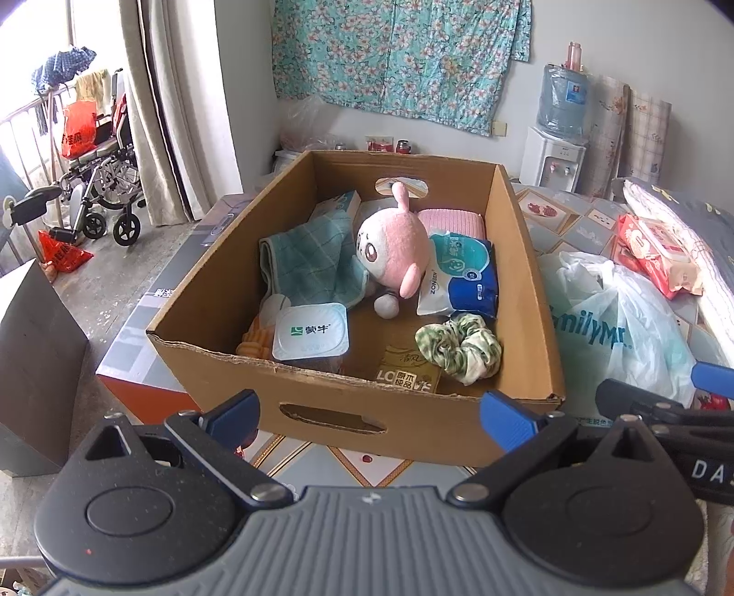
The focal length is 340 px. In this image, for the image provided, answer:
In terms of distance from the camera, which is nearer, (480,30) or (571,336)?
(571,336)

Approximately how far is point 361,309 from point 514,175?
1847mm

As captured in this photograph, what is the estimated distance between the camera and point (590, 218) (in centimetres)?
57.4

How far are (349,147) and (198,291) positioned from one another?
71.47 inches

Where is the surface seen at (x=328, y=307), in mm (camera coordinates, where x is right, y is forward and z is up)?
(-37, 298, 5)

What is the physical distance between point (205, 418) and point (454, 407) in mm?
146

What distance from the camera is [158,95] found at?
1.036 metres

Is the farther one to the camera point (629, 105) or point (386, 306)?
point (629, 105)

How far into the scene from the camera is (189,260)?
559mm

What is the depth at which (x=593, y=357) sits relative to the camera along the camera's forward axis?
0.252m

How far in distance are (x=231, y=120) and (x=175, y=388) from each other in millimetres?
1338

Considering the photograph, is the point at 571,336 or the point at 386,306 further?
the point at 386,306

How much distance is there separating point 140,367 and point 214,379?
0.839 feet

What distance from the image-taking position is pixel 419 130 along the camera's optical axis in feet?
5.591

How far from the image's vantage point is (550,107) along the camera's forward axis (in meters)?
1.314

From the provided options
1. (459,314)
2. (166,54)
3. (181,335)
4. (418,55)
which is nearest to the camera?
(181,335)

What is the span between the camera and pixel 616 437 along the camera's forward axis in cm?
7.2

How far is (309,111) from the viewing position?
64.49 inches

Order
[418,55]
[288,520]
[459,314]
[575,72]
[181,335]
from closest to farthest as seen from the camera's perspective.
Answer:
1. [288,520]
2. [181,335]
3. [459,314]
4. [575,72]
5. [418,55]

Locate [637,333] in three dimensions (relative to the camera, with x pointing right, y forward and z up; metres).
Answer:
(0.241, 0.242, -0.019)

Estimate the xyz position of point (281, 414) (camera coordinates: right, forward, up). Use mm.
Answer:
(-69, 252, -78)

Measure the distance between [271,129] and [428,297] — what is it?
1.729 meters

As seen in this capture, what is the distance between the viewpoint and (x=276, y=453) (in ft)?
0.900
